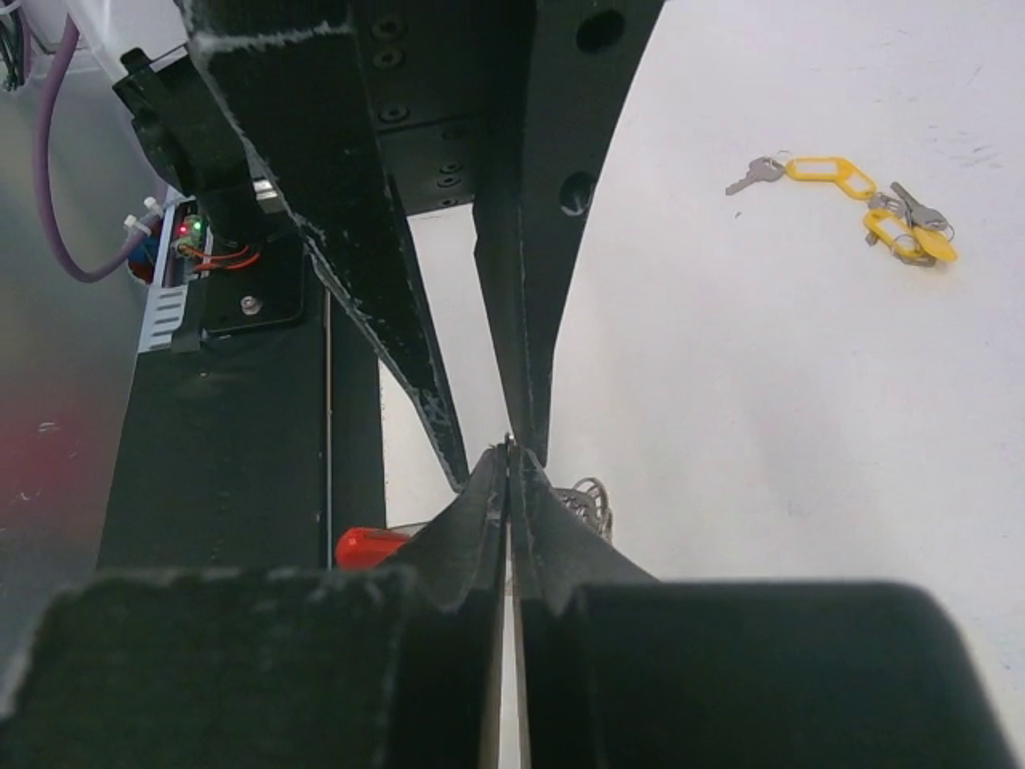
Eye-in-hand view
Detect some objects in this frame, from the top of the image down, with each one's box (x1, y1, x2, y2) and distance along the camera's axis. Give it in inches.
- key with yellow tag: [785, 157, 876, 200]; 18.4 in
- key with yellow tag: [890, 183, 958, 263]; 17.3 in
- key with yellow tag: [863, 208, 937, 266]; 17.4 in

